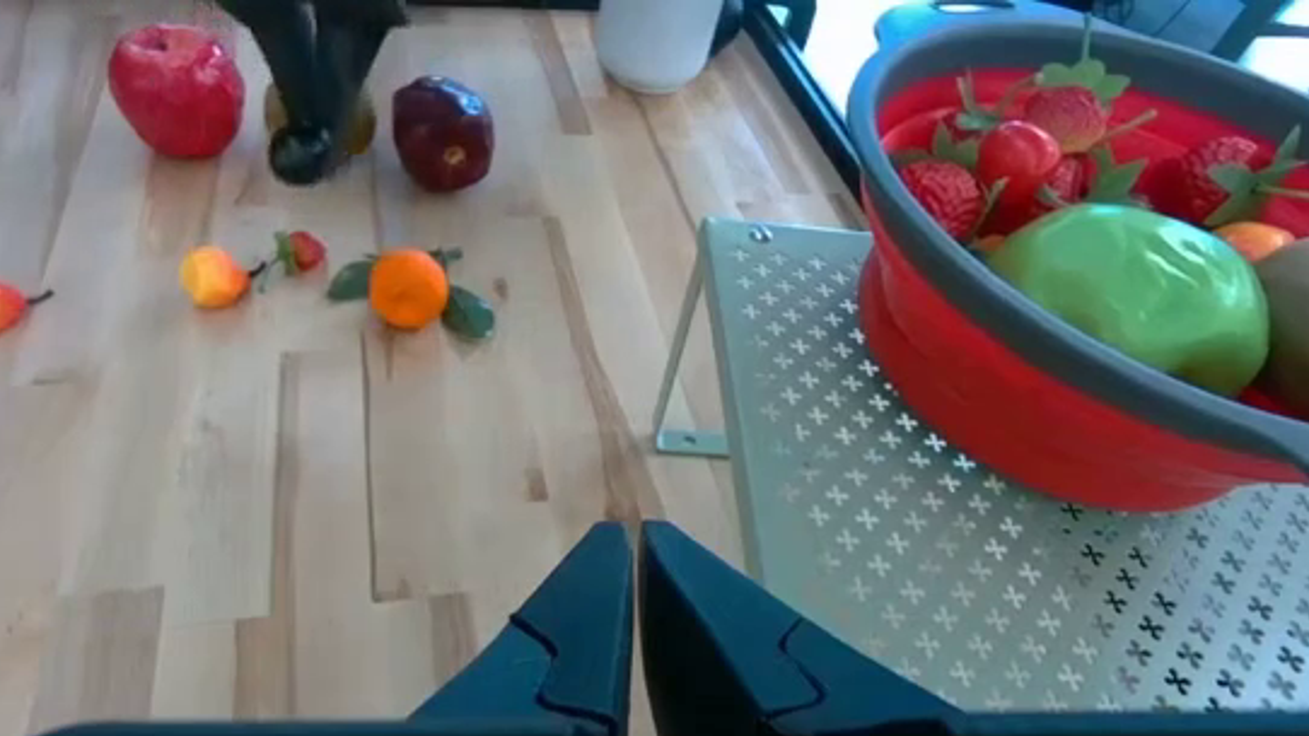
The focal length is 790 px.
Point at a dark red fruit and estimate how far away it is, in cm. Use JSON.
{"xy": [440, 129], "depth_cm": 48.7}
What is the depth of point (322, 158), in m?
0.308
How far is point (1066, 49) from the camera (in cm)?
28.5
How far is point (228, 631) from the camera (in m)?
0.331
